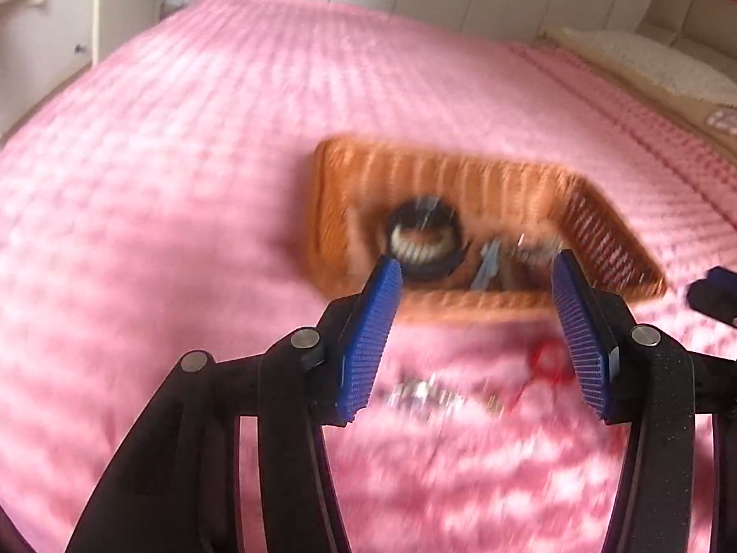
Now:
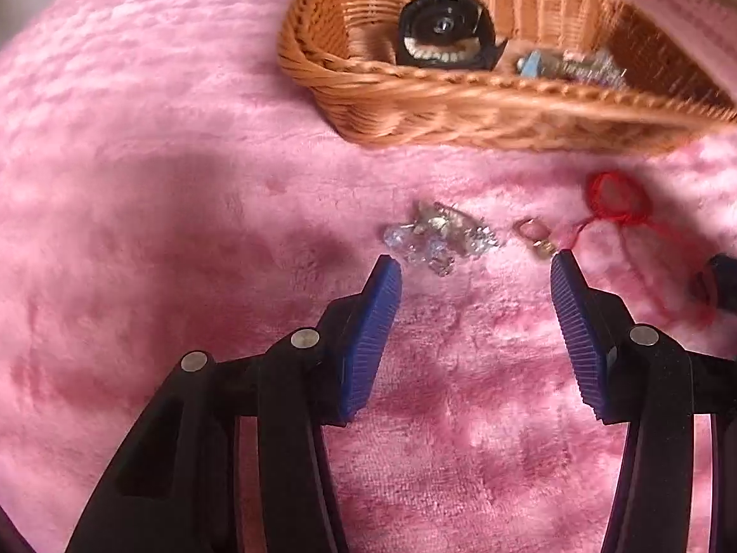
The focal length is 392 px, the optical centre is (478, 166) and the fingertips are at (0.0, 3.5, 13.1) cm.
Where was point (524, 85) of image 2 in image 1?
[482, 302]
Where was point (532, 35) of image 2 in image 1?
[496, 210]
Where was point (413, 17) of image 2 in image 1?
[398, 211]
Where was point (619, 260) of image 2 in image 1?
[550, 411]
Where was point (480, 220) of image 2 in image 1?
[449, 384]
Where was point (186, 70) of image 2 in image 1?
[211, 237]
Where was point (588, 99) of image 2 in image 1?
[530, 306]
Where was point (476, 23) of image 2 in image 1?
[448, 222]
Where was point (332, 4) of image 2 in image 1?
[334, 200]
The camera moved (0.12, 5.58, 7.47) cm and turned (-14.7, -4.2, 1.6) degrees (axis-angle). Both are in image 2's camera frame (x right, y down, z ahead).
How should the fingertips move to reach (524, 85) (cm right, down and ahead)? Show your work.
In image 1: (482, 302)
Lens distortion: too large to triangulate
Depth ≈ 16.3 cm
Right of the camera = (x - centre x) × depth / focal length = (524 - 478) × 16.3 / 392 = 1.9 cm
Down from the camera = (y - centre y) × depth / focal length = (85 - 166) × 16.3 / 392 = -3.4 cm
From the fingertips = (right, down, depth) - fingertips = (1.9, -3.4, 16.3) - (0.0, 3.5, 13.1) = (1.9, -6.9, 3.2) cm
Is that point where the fingertips would close? no
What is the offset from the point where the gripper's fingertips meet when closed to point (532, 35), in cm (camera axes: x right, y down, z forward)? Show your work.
In image 1: (496, 210)
Lens distortion: too large to triangulate
Depth ≈ 32.8 cm
Right of the camera ≈ 4.7 cm
Down from the camera ≈ -11.5 cm
From the fingertips = (right, down, depth) - fingertips = (4.7, -11.5, 32.8) - (0.0, 3.5, 13.1) = (4.7, -15.0, 19.7) cm
Is that point where the fingertips would close? no
